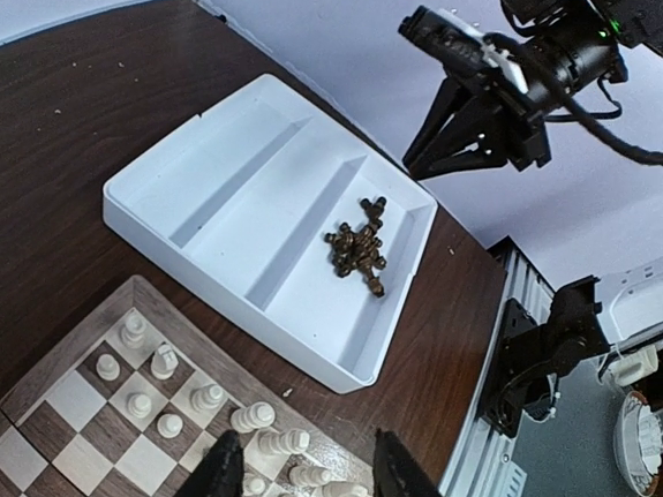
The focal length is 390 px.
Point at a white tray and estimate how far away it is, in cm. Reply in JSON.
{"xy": [280, 195], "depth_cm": 40.3}
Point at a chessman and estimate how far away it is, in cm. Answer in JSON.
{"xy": [355, 248], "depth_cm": 39.9}
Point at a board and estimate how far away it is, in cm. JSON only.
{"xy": [76, 435], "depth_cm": 19.7}
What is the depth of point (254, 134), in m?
0.43
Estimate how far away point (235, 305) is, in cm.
29.1
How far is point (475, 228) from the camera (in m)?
0.61
